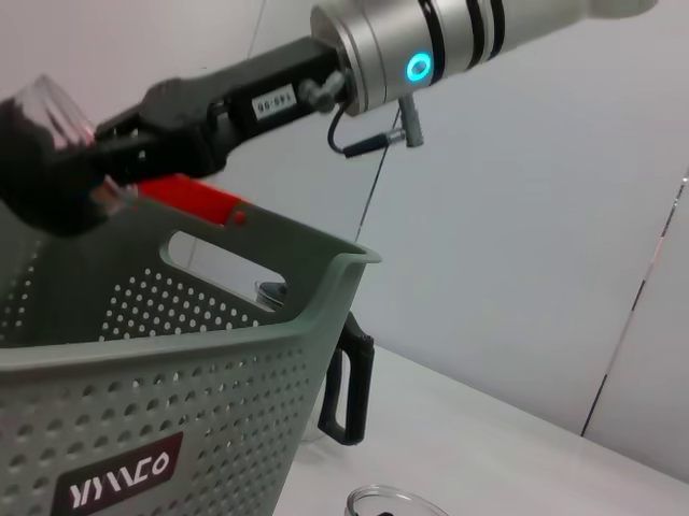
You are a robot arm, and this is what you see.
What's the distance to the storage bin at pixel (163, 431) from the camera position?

about 10.0in

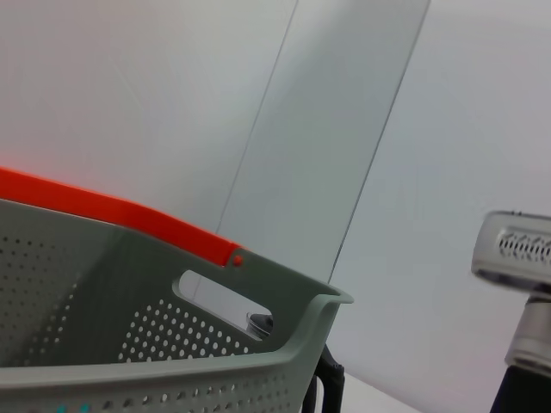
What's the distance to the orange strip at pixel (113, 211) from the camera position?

about 18.7in

